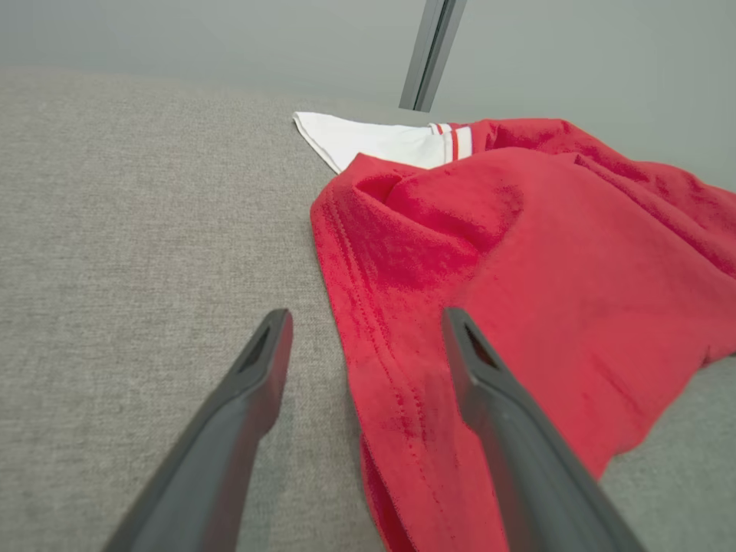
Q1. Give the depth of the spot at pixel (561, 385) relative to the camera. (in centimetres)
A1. about 15.2 centimetres

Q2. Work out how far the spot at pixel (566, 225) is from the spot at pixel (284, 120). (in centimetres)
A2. about 22.0 centimetres

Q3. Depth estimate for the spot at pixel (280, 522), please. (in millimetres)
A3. about 106 millimetres

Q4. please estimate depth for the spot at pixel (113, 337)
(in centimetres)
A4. about 13.3 centimetres

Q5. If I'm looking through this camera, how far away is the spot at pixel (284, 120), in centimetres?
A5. about 29.6 centimetres

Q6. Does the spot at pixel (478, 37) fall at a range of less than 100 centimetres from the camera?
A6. yes

